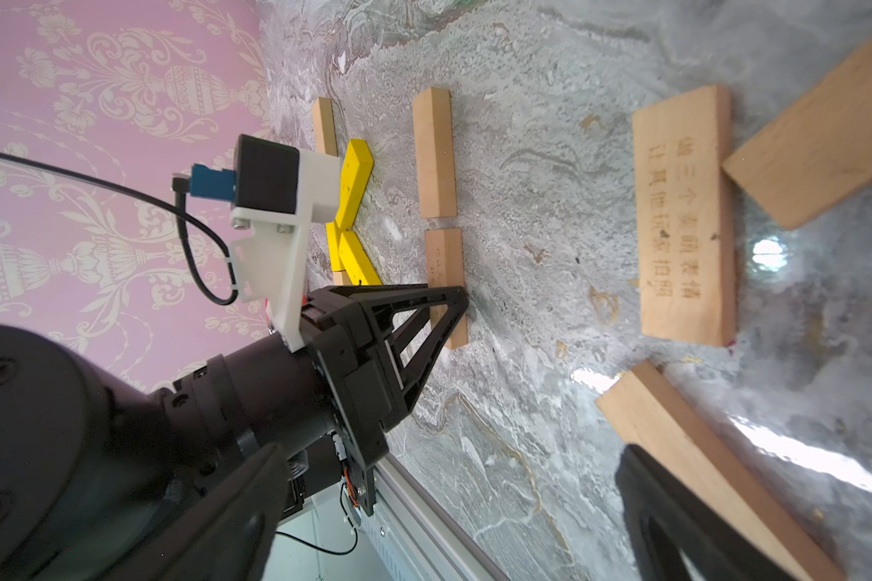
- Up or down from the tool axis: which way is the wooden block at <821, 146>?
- Up
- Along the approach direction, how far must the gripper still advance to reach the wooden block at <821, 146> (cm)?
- 2.7 cm
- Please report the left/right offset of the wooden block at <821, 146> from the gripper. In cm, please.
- Right by 9.2 cm
